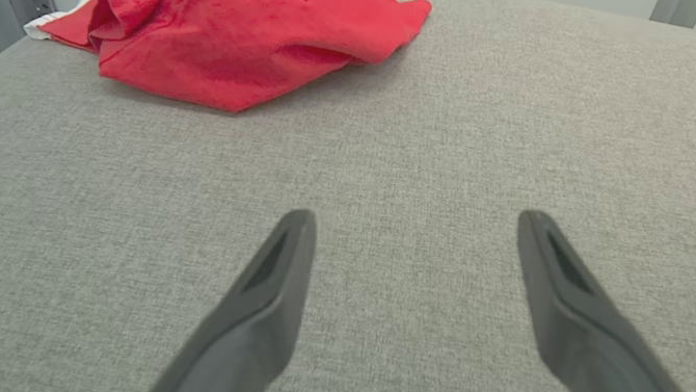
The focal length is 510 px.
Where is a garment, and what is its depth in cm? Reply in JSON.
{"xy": [217, 26], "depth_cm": 23.9}
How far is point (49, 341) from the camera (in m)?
0.173
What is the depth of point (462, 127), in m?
0.277
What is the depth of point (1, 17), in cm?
70.7
